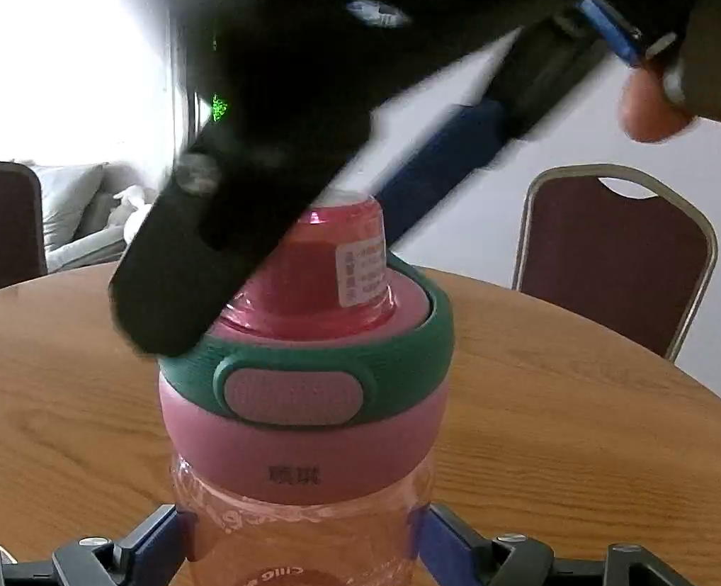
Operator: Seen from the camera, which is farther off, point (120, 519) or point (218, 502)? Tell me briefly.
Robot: Point (120, 519) is more distant.
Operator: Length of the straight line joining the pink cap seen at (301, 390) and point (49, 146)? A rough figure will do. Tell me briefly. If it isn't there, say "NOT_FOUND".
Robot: My estimate is 310 cm.
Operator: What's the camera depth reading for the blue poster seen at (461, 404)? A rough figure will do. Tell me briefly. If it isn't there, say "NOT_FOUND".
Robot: NOT_FOUND
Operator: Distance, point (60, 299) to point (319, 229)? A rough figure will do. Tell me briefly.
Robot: That's roughly 55 cm.
